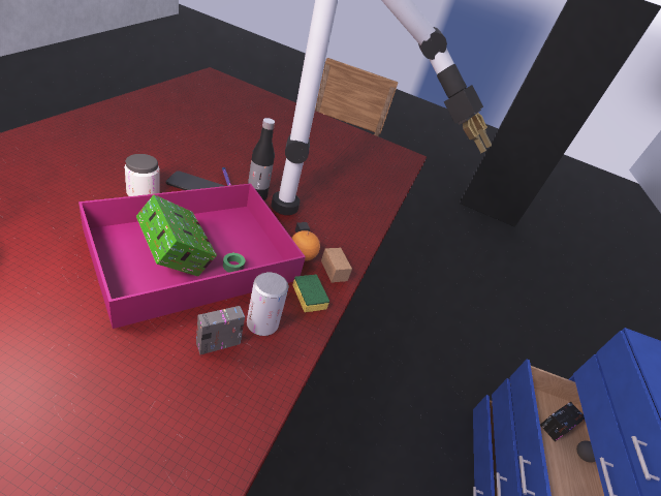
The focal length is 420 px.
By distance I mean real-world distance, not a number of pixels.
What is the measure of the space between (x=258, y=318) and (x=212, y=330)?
97mm

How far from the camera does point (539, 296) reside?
2571mm

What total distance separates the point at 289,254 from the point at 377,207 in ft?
1.435

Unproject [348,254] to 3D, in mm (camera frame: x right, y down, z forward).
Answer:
(48, 18, 1105)

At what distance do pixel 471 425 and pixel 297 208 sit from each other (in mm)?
1242

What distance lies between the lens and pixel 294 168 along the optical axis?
1088mm

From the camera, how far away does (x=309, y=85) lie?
951mm

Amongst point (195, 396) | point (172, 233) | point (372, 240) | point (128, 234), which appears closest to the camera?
point (195, 396)

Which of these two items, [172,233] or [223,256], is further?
[223,256]

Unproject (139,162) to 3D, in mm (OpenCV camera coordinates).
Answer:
(-466, -208, 1018)

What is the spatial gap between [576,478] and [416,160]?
48.74 inches

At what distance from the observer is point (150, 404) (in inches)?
26.87

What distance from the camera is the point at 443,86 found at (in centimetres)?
103.0

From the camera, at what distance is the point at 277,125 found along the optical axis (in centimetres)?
159.0

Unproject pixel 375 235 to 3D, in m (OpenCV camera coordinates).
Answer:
(0.130, -0.037, 1.203)

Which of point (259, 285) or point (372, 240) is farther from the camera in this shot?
point (372, 240)

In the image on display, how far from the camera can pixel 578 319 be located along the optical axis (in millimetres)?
2487

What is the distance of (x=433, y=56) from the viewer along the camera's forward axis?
1.005m

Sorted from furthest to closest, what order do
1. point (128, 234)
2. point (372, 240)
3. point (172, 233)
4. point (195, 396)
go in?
point (372, 240) > point (128, 234) > point (172, 233) > point (195, 396)

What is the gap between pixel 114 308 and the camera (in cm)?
73.8

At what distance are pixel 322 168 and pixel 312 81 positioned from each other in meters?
0.489

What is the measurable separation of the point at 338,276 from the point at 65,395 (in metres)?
0.578
